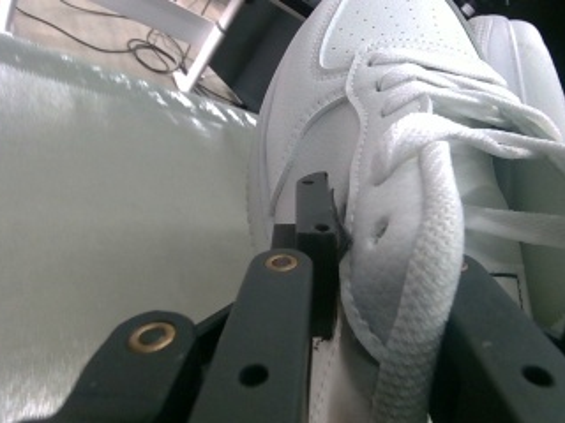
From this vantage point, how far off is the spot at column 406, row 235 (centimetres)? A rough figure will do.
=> 7cm
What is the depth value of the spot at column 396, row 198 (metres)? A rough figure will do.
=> 0.08m
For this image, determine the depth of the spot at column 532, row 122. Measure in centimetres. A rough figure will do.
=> 10cm
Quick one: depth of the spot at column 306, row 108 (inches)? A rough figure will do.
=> 6in
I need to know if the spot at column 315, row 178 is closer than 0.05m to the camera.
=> no
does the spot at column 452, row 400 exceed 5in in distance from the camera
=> no
